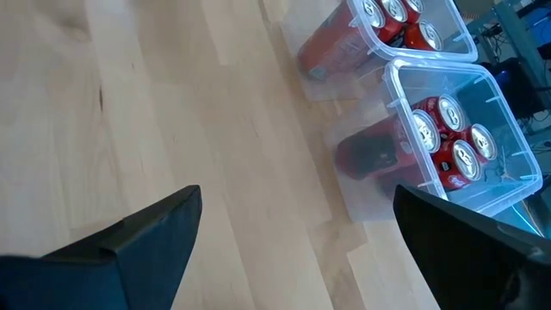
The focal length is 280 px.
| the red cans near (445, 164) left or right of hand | Right. |
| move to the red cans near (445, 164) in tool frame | 201 mm to the right, 76 mm down, 226 mm forward. |
